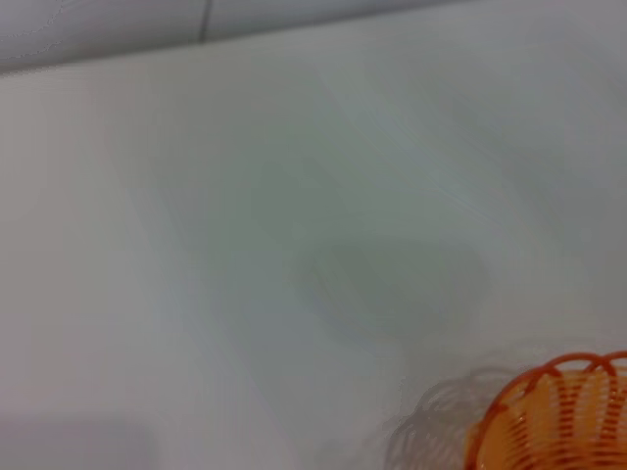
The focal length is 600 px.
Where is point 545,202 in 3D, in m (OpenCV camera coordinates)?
(0.165, -0.025, 0.418)

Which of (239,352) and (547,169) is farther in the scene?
(547,169)

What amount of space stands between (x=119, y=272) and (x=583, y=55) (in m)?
0.453

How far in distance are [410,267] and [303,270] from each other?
0.066 meters

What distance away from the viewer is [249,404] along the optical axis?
1.008 feet

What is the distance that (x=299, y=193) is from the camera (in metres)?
0.375

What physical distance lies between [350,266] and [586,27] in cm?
39.7

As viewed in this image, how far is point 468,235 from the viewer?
1.246 ft

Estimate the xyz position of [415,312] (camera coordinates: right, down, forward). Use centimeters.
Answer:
(6.3, 4.3, 34.4)

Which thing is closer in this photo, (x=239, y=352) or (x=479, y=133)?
(x=239, y=352)

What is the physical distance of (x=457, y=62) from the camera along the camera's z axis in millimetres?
478

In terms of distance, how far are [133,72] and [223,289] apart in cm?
17.9

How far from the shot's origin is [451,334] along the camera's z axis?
1.122ft

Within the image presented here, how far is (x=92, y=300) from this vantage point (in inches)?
12.79

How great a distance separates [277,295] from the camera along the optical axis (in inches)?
13.34

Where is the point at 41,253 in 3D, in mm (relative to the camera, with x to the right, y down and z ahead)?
(-147, 9, 333)

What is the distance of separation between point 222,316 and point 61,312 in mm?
84

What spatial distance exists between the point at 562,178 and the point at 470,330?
161mm

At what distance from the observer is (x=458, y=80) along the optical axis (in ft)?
1.526

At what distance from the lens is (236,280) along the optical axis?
1.120 ft

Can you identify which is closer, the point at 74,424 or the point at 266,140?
the point at 74,424
